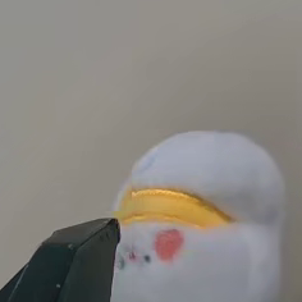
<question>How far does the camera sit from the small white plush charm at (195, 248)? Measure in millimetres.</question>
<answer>133 millimetres.</answer>
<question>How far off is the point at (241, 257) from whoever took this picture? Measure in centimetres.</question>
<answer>13.5 centimetres.</answer>
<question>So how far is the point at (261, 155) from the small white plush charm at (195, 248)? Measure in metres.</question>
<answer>0.035 metres.</answer>
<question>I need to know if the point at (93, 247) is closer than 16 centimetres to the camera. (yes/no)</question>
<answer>Yes.</answer>
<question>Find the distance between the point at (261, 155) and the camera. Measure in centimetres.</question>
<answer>14.8 centimetres.</answer>
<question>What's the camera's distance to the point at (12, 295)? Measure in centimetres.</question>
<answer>7.1 centimetres.</answer>
